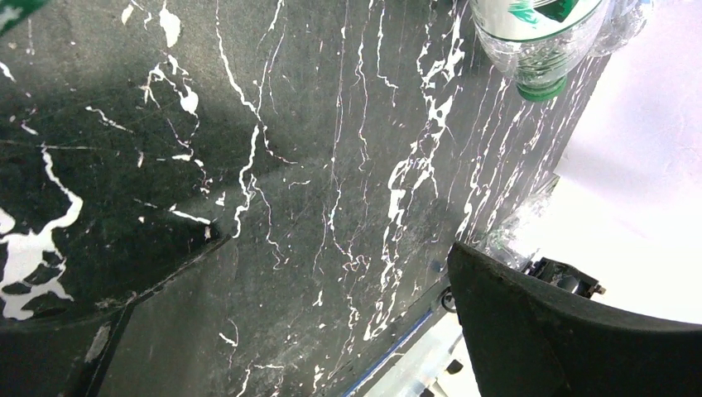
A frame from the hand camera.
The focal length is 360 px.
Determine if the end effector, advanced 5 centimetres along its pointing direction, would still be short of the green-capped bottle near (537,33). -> yes
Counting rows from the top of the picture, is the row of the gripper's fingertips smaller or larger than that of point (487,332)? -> The row number is smaller for the gripper's fingertips.
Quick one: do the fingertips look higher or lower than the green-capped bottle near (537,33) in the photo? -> In the photo, the fingertips appear lower than the green-capped bottle near (537,33).
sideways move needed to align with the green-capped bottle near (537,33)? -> Roughly 91 millimetres right.
